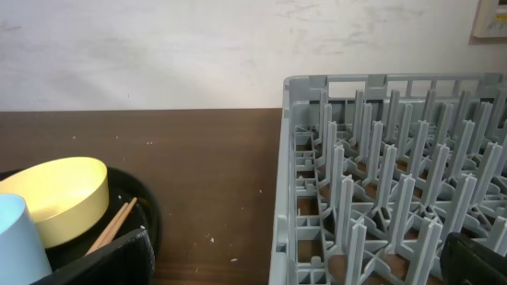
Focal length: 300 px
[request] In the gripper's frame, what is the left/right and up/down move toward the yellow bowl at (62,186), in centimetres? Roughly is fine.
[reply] To line the gripper up with the yellow bowl at (62,186) in its own frame, it should move 29 cm to the left and 14 cm down.
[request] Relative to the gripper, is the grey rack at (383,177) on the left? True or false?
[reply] False.
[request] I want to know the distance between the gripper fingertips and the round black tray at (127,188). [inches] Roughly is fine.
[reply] The fingertips are 14 in from the round black tray at (127,188).
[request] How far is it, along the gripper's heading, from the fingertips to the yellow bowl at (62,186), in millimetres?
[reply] The yellow bowl at (62,186) is 235 mm ahead.
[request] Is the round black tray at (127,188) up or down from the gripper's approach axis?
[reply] In gripper coordinates, the vertical direction toward the round black tray at (127,188) is down.
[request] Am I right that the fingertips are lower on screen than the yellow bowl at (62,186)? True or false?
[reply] True.
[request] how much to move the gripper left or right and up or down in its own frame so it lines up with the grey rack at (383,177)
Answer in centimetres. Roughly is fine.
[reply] The alignment correction needed for the grey rack at (383,177) in the tool frame is 10 cm to the right and 10 cm down.
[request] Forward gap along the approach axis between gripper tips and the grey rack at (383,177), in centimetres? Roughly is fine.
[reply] 20 cm.
